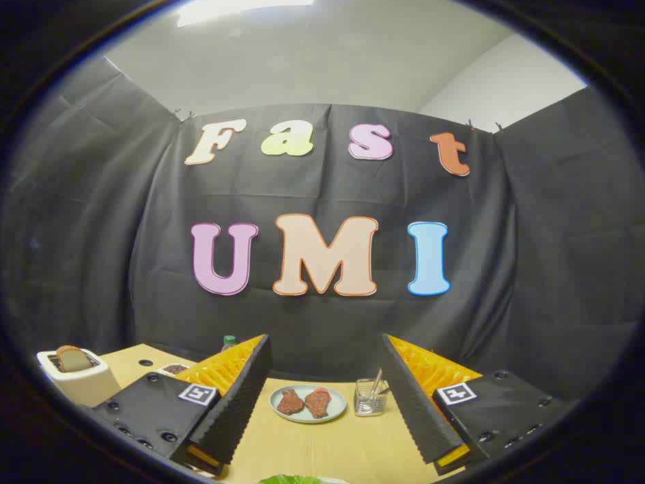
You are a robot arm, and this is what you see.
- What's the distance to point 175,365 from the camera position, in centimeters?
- Around 51.1cm.
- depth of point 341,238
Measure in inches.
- That's 31.6in.
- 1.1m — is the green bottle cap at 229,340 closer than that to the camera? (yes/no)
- yes
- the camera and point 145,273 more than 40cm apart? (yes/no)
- yes
